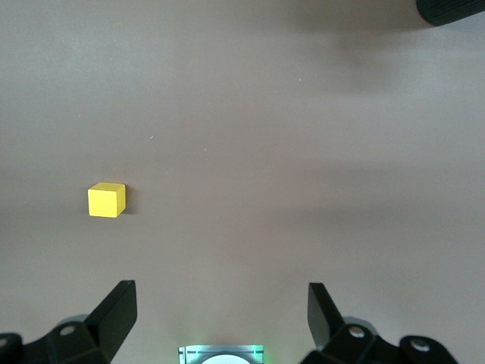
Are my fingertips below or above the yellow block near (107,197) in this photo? In the photo, the fingertips are below the yellow block near (107,197).
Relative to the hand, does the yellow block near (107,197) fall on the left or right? Left for the yellow block near (107,197).
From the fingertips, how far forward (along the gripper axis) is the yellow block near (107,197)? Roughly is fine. Estimated 35 centimeters.
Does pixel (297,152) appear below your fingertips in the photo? No.
